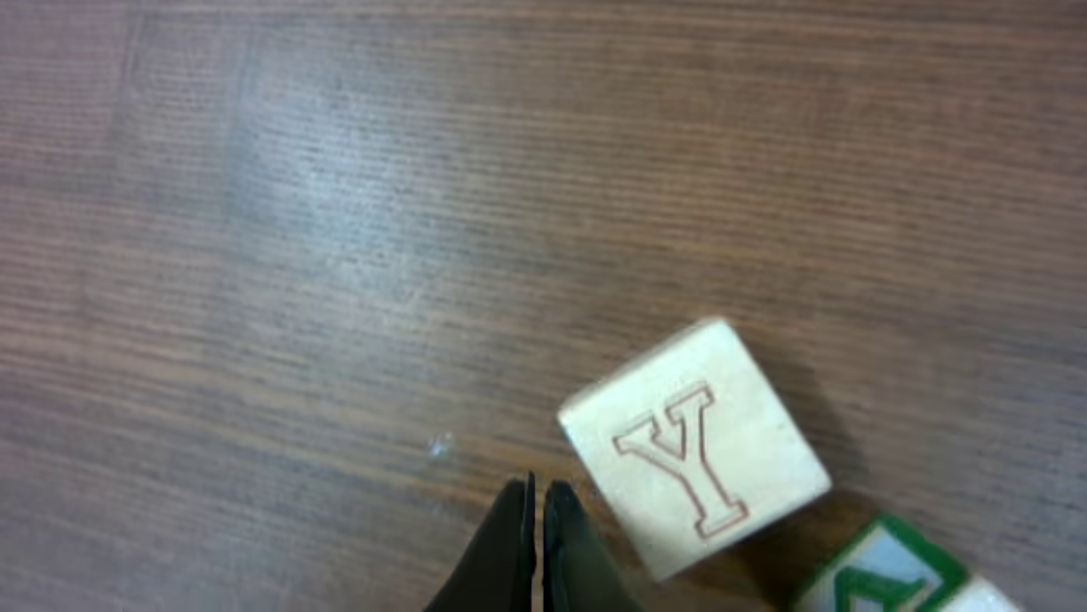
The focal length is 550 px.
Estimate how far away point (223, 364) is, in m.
0.133
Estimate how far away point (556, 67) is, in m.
0.121
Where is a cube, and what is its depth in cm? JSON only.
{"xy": [688, 442], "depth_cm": 8.3}
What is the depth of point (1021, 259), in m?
0.102
